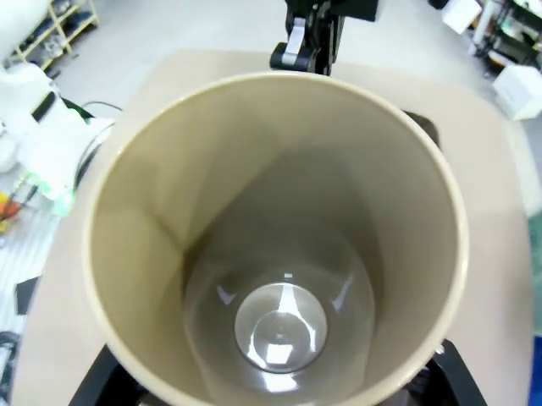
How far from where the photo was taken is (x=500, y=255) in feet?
0.961

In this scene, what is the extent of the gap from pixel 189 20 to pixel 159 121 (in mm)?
2624

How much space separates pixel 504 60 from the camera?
67.50 inches

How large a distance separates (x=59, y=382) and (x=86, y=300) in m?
0.105

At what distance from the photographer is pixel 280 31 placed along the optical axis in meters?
1.974

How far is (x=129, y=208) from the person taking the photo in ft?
0.314

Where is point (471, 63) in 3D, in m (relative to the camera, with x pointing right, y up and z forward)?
(1.533, 1.143, 1.861)

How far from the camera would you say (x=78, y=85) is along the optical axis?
5.999 feet

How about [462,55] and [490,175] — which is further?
[462,55]

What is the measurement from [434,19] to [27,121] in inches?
120.57

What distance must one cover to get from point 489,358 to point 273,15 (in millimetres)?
2529

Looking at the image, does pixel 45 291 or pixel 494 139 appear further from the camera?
pixel 494 139

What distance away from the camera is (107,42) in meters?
2.083

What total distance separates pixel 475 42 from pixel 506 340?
253.9 cm

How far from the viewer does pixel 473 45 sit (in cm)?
185.8

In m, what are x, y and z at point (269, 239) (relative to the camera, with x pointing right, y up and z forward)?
(-0.003, -0.015, 0.156)

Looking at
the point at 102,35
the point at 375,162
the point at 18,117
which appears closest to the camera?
the point at 375,162

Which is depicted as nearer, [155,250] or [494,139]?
[155,250]

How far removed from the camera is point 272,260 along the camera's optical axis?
0.163 m

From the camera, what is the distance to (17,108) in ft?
1.089

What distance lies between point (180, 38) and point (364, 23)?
1436 mm

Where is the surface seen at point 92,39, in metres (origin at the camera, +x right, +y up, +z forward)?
(-1.670, 1.564, 2.150)

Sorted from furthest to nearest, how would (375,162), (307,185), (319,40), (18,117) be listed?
(18,117) > (319,40) > (307,185) > (375,162)
